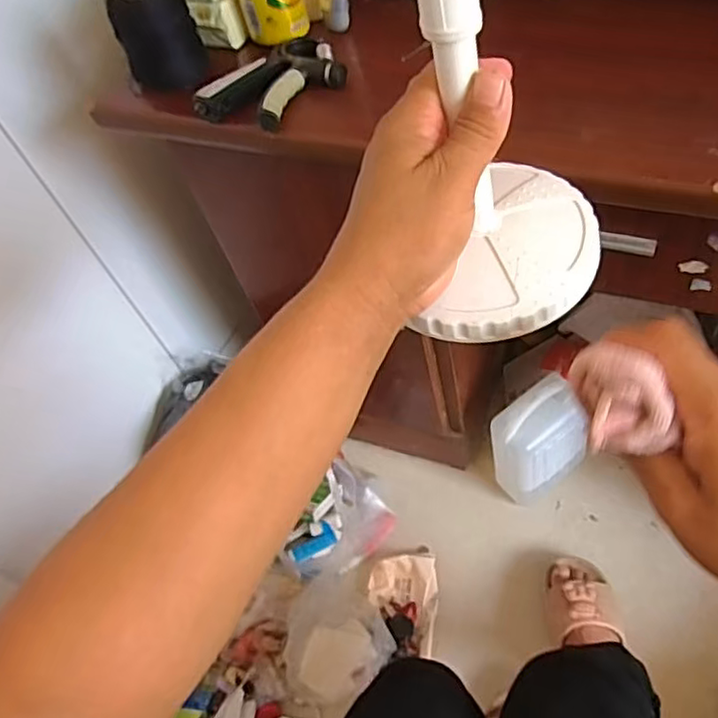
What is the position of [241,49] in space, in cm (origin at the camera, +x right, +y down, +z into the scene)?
(-12.3, -34.0, 68.6)

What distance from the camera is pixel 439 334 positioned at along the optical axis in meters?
0.30

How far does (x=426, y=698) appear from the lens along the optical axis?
51.7 cm

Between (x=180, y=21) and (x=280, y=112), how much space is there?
14.8 cm

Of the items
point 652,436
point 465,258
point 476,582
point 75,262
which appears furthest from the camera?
point 476,582

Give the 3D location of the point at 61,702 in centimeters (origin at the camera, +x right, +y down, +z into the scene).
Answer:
(-9.8, 11.5, 24.3)

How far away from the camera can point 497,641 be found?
37.26 inches

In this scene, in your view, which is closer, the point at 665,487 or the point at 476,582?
the point at 665,487

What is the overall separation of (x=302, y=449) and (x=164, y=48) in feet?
1.72

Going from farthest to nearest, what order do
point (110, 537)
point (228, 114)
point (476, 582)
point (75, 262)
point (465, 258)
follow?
point (476, 582)
point (75, 262)
point (228, 114)
point (465, 258)
point (110, 537)

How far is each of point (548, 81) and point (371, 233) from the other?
37.8 cm

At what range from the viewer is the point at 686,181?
0.43 metres

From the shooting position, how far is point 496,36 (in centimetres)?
58.4

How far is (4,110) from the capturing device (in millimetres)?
778

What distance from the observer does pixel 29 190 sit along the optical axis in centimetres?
83.3

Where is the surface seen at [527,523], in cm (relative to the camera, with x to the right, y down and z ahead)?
(28.5, 27.0, 103.1)

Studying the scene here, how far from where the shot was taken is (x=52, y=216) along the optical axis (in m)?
0.87

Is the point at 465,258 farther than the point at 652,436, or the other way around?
the point at 465,258

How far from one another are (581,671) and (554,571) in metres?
0.42

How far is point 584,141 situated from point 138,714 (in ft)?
1.50

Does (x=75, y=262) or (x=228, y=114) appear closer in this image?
(x=228, y=114)

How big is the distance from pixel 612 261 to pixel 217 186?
1.570 feet

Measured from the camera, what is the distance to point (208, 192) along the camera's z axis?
785 mm
